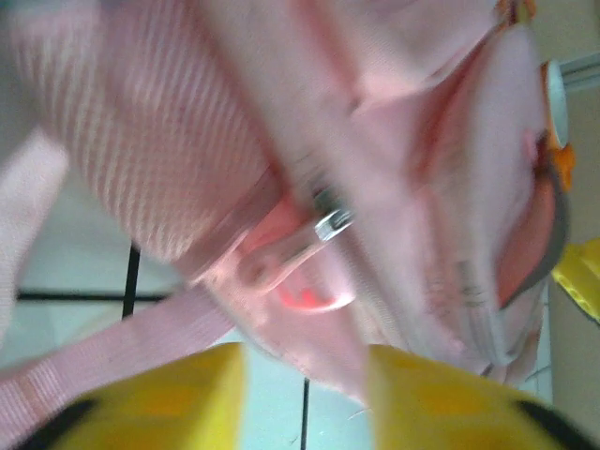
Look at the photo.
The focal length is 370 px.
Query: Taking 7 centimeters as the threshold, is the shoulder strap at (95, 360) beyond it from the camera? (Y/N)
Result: Y.
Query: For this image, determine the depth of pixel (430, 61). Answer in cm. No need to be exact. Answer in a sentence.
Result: The z-distance from the camera to pixel (430, 61) is 13 centimeters.
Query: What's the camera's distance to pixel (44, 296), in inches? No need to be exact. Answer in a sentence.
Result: Pixel (44, 296) appears at a camera distance of 5 inches.
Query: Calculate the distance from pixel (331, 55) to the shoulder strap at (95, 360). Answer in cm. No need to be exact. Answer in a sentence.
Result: The actual distance between pixel (331, 55) and the shoulder strap at (95, 360) is close to 13 centimeters.
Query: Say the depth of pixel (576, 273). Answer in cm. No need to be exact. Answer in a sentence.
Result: The camera is separated from pixel (576, 273) by 27 centimeters.
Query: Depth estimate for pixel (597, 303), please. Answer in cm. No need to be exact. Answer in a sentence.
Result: Pixel (597, 303) sits 28 centimeters from the camera.
